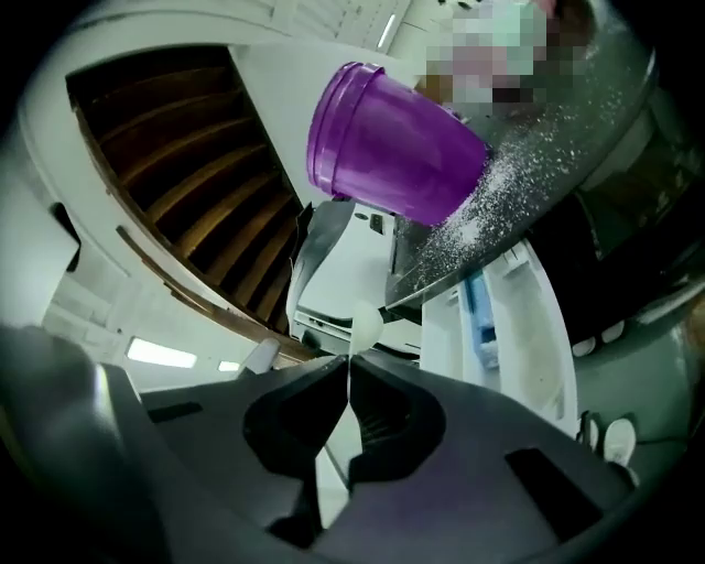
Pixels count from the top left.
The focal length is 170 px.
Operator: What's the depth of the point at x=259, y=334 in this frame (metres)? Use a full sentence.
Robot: In this image, the depth of the point at x=259, y=334 is roughly 1.311 m.
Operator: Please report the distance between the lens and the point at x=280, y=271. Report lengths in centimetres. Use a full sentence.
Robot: The distance between the lens and the point at x=280, y=271 is 161.9 cm.
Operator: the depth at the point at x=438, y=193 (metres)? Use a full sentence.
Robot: From the viewpoint of this photo, the point at x=438, y=193 is 0.153 m away.
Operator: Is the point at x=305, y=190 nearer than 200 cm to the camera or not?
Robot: Yep.
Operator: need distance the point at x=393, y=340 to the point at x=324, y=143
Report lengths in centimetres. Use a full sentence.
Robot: Between the point at x=393, y=340 and the point at x=324, y=143, the distance is 61.4 cm.
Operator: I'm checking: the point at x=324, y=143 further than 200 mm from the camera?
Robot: Nope.
